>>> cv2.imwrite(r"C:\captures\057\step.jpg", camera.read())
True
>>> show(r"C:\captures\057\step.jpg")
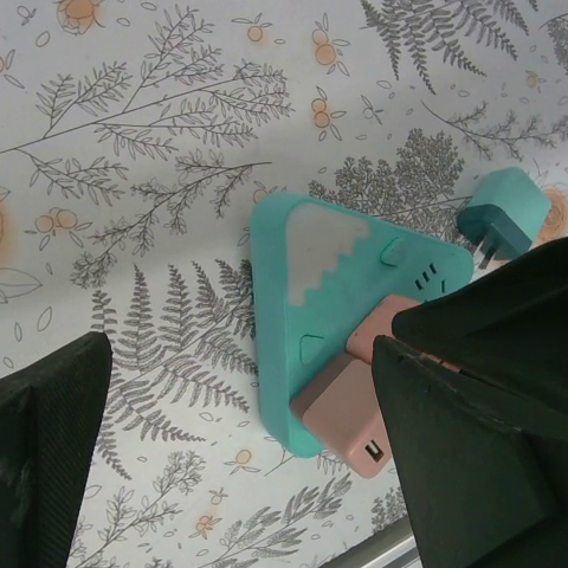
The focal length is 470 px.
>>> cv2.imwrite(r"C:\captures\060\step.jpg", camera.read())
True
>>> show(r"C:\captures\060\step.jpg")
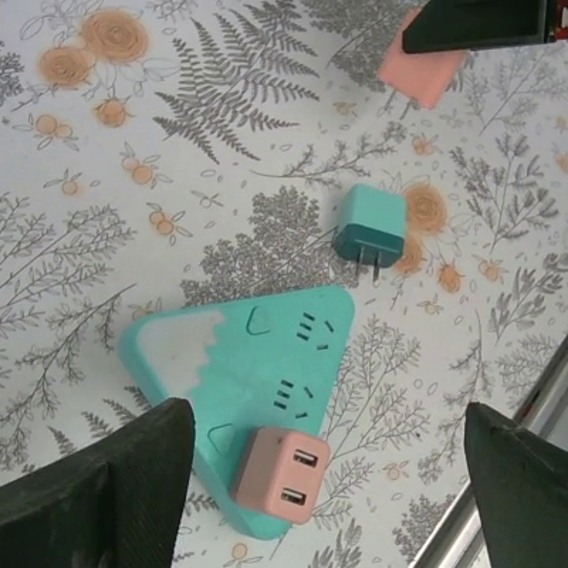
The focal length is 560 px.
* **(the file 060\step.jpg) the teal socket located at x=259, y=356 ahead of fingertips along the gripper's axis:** 10.8 centimeters
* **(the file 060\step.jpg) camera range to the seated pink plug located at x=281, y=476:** 25.1 centimeters
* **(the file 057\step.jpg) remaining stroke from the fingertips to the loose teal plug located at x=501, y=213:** 13.1 centimeters
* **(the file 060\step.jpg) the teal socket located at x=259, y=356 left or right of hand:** Left
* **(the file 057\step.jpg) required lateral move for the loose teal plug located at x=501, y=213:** Right
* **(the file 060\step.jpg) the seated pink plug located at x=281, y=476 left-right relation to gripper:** Left
